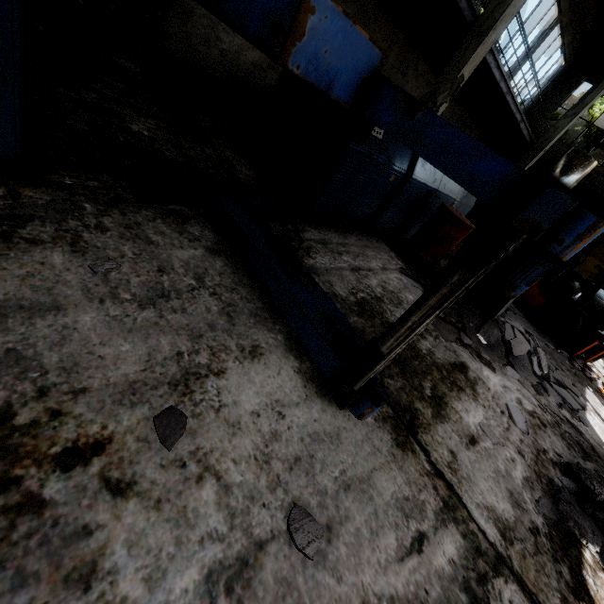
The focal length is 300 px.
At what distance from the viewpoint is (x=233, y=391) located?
174cm

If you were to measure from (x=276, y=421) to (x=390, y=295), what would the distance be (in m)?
2.52

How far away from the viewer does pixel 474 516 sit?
6.69 ft

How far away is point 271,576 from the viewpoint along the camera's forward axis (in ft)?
4.10

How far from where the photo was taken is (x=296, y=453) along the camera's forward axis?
66.2 inches

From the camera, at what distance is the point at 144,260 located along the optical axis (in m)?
2.08

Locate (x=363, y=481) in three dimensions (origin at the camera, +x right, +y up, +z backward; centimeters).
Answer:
(36, -106, -178)

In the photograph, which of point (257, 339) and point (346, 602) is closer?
point (346, 602)

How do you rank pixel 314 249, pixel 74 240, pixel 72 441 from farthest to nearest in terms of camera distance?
pixel 314 249 > pixel 74 240 > pixel 72 441

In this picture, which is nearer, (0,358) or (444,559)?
(0,358)

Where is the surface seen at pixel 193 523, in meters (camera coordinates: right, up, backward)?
(-0.44, -0.91, -1.24)

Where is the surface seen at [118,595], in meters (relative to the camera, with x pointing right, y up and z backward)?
(-0.61, -0.98, -1.00)

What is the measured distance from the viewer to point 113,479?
120 cm

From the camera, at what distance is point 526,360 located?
180 inches

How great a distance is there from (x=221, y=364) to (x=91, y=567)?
0.98m

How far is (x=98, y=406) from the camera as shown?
134 cm

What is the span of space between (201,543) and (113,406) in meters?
0.69

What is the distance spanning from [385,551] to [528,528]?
145 centimetres

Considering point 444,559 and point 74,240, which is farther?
point 74,240

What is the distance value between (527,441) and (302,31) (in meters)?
3.90

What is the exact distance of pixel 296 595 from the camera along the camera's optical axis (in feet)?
4.10

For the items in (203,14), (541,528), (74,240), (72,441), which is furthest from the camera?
(203,14)

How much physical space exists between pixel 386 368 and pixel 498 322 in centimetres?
297
